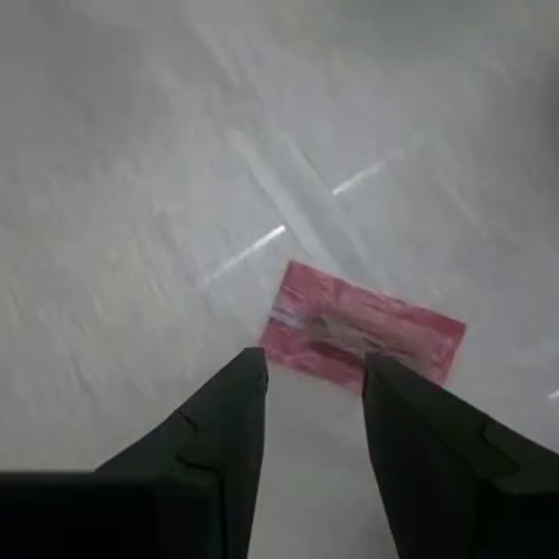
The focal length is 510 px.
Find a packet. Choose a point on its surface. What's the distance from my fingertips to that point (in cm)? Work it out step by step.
Where the fingertips would meet: pixel (319, 368), depth ≈ 10.9 cm
Packet: pixel (362, 333), depth ≈ 29.5 cm
Ahead = object depth - fingertip depth = 29.5 - 10.9 = 18.6 cm
Right of the fingertips ≈ 4.3 cm
Down from the fingertips ≈ 1.1 cm
Straight-line distance = √(ahead² + right² + down²) = √(18.6² + 4.3² + 1.1²) = 19.1 cm
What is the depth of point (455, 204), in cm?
31.1
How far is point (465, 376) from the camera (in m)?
0.294
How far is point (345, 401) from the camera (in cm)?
29.2
